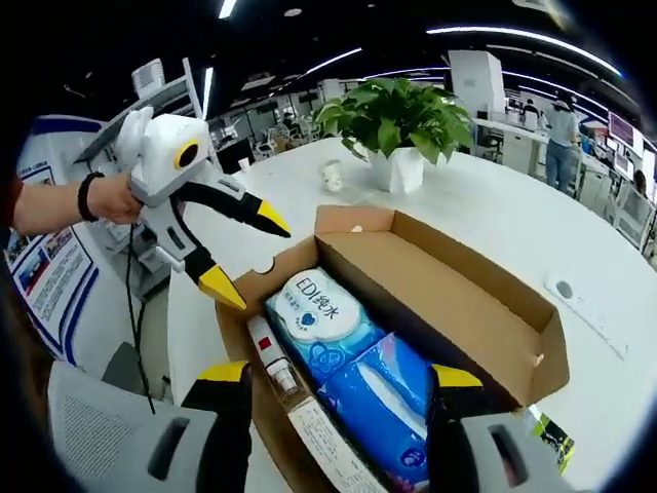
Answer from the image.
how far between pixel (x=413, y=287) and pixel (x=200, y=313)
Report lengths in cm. 35.8 centimetres
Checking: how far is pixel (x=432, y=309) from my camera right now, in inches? 6.9 inches
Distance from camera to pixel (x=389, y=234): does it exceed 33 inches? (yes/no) No
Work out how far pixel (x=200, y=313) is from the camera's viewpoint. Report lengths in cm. 33.4 centimetres
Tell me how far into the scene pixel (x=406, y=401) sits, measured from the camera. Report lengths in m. 0.138 metres
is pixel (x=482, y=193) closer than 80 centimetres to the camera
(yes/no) Yes
